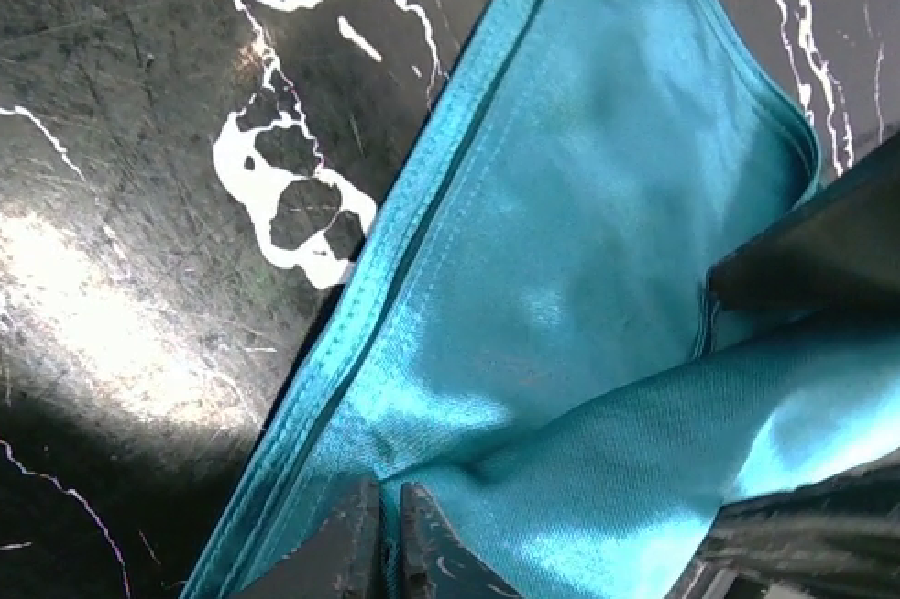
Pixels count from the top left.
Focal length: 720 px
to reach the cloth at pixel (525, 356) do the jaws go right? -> yes
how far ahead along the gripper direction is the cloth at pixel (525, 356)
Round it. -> 0.04 metres
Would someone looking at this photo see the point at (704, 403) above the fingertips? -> yes
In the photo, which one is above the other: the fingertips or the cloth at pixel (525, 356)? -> the cloth at pixel (525, 356)
